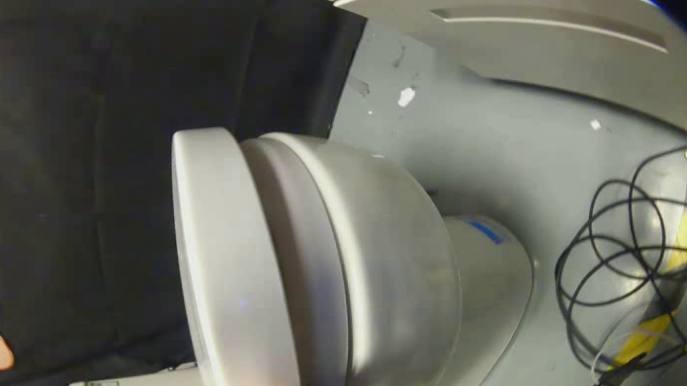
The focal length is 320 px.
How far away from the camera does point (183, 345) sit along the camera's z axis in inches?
47.10

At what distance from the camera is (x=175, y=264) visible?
1067mm

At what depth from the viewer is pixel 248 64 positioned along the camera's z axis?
3.265 feet

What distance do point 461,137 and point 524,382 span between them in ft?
2.121

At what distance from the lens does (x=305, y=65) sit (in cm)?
114.4

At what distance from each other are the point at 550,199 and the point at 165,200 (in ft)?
3.596

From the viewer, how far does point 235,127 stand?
1062 mm

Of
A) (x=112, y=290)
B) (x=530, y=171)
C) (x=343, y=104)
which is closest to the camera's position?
(x=530, y=171)

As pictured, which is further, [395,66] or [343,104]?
[343,104]

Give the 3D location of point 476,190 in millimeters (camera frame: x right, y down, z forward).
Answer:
(302, -20, 682)

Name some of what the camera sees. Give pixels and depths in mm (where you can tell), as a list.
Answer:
- grey floor (491, 153): 660 mm
- seat (289, 272)
- rounded white bowl (383, 272)

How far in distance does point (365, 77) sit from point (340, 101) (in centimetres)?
17.0

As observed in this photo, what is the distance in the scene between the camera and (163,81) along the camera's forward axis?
32.49 inches

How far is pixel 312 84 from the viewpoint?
1.201 meters

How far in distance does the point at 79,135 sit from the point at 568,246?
124.7 cm

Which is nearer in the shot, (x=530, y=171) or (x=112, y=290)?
(x=530, y=171)

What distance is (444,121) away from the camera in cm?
79.0

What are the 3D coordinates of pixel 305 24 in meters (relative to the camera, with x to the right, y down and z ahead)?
(-0.118, -0.773, 1.061)
